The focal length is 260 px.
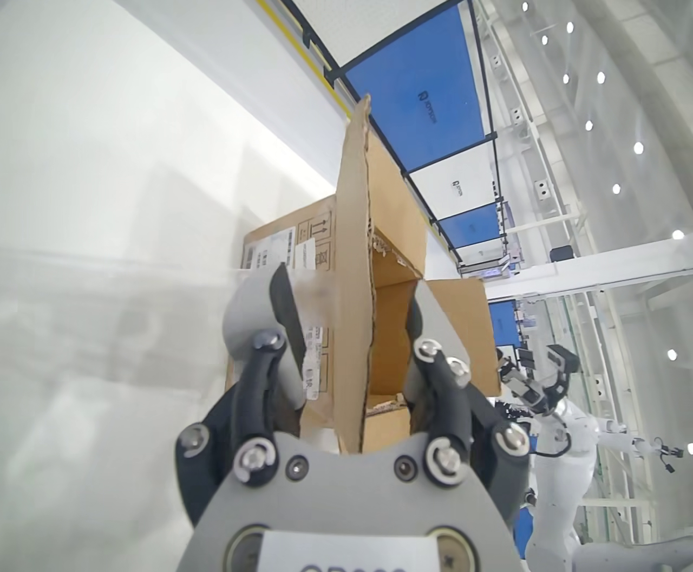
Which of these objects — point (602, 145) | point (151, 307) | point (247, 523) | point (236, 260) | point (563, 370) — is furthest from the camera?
point (602, 145)

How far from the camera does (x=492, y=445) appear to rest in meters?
0.066

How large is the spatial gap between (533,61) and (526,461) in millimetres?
7761

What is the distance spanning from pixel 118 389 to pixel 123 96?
0.298 meters

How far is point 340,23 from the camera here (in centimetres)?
172.4

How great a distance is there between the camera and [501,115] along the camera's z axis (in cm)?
483.0

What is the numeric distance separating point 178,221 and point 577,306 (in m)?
6.944

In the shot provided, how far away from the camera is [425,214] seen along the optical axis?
381.7cm

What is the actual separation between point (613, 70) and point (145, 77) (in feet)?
21.281

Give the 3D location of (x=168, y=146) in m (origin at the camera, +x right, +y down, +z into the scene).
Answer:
(-0.216, -0.163, 0.290)

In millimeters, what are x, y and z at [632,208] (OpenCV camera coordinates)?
(4876, -1358, 4115)

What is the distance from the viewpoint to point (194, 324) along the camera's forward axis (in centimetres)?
28.5

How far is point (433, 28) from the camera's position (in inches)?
68.11

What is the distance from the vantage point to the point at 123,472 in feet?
0.676

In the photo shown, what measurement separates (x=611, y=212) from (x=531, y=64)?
3484 millimetres

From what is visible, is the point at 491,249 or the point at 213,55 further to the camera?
the point at 491,249

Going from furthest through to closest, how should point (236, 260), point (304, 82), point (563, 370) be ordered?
point (304, 82)
point (563, 370)
point (236, 260)

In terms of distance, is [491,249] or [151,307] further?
[491,249]

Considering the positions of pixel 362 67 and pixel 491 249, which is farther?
pixel 491 249

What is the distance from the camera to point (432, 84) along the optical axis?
212.5cm

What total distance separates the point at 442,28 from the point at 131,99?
2.367 metres

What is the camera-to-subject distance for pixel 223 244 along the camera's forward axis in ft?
1.098

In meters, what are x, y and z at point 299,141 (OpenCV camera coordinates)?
(-0.338, -0.914, 1.612)
